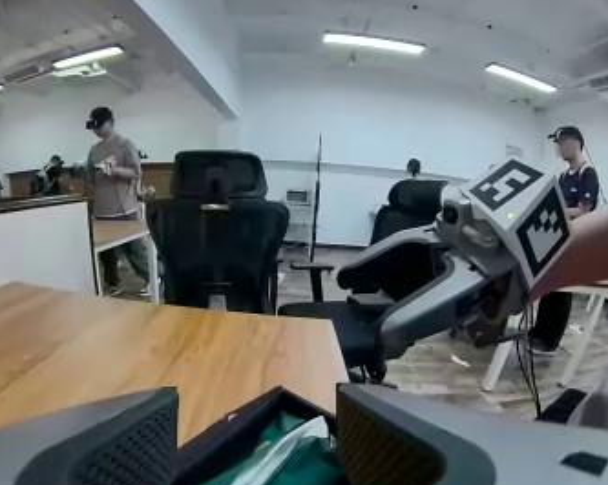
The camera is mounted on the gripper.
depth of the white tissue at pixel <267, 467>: 0.18 m
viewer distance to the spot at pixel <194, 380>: 0.39 m
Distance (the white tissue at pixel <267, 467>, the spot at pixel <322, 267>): 1.33 m
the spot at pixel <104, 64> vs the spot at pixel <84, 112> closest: The spot at pixel <104, 64>
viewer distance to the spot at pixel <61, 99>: 3.72 m
